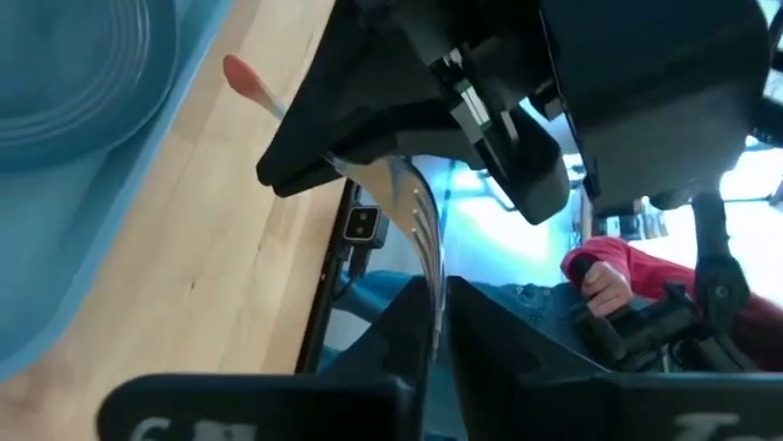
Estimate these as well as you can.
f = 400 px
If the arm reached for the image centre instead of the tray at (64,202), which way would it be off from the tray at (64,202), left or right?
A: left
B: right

B

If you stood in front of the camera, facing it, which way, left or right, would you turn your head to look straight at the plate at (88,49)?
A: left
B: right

B

